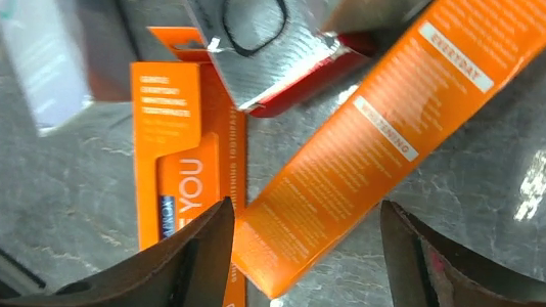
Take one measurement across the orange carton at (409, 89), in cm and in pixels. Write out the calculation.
Physical span ≈ 3.1 cm
Edges: (381, 60), (450, 133)
Apparent span = sqrt((450 - 381)^2 + (133 - 60)^2) = 100 px
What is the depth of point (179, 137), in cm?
16.9
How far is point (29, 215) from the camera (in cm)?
27.2
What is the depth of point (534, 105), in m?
0.14
